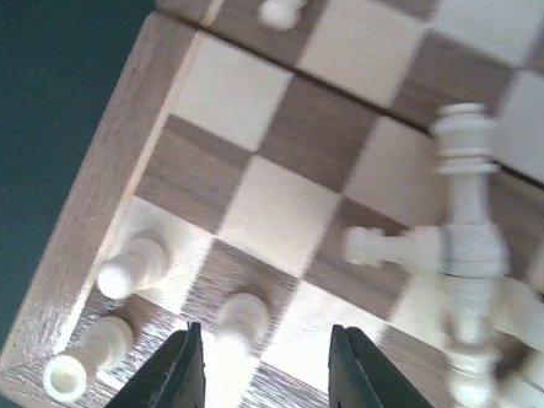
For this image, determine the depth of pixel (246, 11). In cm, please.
15
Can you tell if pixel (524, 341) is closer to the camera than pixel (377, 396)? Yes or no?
no
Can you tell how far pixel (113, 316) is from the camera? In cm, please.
16
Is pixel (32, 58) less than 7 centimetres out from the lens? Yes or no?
no
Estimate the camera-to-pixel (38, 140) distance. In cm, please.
18
